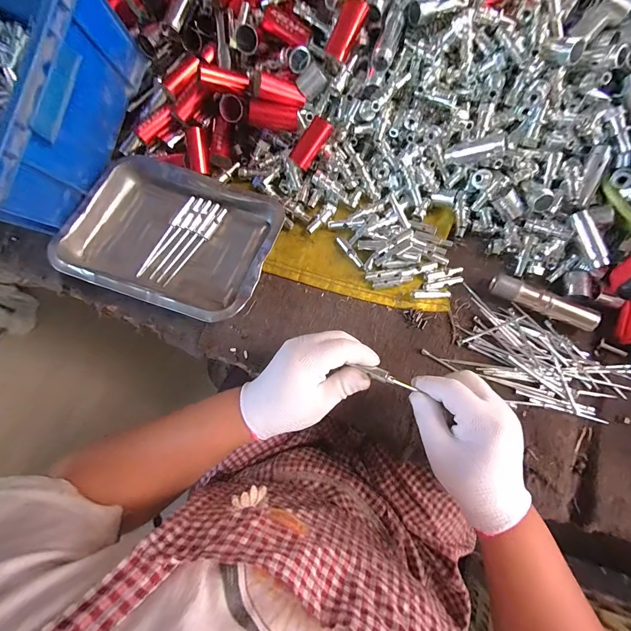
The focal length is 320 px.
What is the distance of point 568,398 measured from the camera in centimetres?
36.8

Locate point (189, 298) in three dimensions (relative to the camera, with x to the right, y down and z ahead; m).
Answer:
(-0.158, -0.023, 0.419)

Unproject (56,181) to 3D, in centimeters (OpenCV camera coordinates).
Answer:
(-33.2, -17.4, 42.5)

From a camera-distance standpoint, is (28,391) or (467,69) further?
(28,391)

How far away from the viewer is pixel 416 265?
420 millimetres

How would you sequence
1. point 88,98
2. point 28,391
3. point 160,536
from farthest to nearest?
point 28,391, point 88,98, point 160,536

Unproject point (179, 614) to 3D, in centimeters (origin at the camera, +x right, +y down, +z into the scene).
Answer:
(-7.8, 17.3, 20.2)

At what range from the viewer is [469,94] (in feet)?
1.298

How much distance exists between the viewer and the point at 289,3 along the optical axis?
42.9cm

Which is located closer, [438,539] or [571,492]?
[571,492]

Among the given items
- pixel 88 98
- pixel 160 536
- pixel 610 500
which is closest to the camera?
pixel 160 536

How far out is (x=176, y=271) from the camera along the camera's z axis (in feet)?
1.446

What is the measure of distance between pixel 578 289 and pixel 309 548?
0.419 m

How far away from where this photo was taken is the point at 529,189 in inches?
16.07

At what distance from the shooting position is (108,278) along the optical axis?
0.421 m

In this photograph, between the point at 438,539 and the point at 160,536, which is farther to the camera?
the point at 438,539

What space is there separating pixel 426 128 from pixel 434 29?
0.378 feet

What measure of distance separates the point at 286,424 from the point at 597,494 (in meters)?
0.354

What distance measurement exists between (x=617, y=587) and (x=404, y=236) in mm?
875

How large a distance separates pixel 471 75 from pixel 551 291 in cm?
29.7

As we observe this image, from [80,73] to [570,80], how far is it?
0.629 m

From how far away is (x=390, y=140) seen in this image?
0.426 meters

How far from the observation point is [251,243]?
1.448ft
